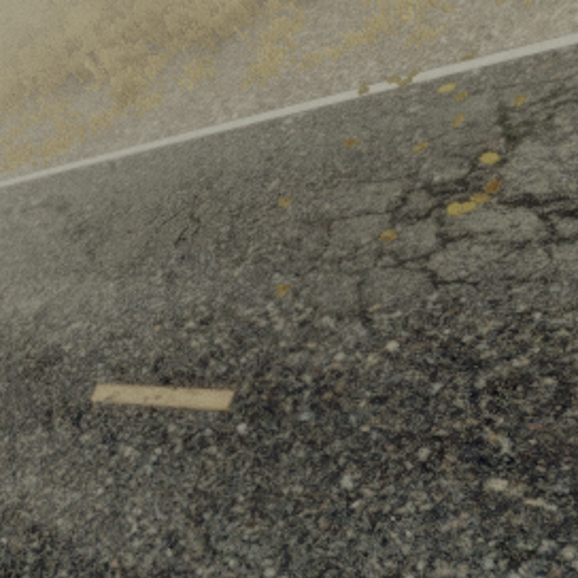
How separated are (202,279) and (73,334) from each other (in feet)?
4.94

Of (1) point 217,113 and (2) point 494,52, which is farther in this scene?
(1) point 217,113

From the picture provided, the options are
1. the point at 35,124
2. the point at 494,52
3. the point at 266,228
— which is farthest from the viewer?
the point at 35,124

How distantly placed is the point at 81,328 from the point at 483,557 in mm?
4420

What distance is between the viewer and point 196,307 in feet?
19.8

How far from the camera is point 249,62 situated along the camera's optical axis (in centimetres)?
912

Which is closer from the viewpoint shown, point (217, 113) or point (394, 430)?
point (394, 430)

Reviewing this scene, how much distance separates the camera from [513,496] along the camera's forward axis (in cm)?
380

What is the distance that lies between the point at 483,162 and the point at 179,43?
622 cm

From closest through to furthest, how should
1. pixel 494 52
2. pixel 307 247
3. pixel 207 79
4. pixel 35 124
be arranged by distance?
pixel 307 247, pixel 494 52, pixel 207 79, pixel 35 124

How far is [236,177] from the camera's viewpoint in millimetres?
7165

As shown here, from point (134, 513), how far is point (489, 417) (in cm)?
256

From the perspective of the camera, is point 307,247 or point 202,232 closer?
point 307,247

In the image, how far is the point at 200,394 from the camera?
5.29 m

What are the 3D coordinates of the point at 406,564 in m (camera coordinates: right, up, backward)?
(0.65, -1.55, -3.77)

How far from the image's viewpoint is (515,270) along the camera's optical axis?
4.82 m

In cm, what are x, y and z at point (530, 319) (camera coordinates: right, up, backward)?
(146, -23, -451)

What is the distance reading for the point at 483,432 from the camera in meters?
4.11

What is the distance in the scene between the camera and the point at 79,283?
716 centimetres

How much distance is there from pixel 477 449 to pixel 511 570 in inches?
28.8

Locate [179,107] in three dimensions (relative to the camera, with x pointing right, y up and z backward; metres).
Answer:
(-1.50, 2.34, -9.27)

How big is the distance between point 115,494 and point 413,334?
251cm

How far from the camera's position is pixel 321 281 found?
18.2 feet
